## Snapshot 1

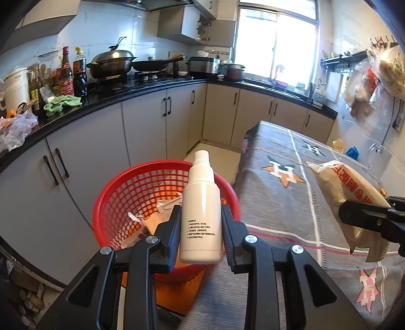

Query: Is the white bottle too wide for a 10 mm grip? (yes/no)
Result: yes
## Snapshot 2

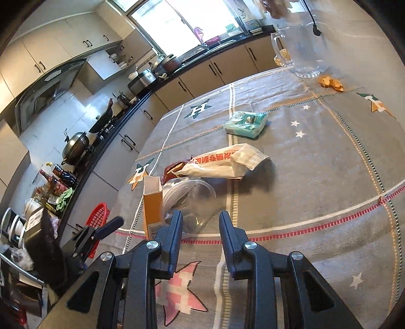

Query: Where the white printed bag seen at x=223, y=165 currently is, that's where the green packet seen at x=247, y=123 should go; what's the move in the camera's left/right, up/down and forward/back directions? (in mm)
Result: left: 57; down: 82; back: 69
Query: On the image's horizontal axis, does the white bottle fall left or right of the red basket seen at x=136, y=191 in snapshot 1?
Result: right
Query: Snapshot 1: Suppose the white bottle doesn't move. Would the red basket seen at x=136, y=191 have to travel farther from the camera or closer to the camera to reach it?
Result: closer
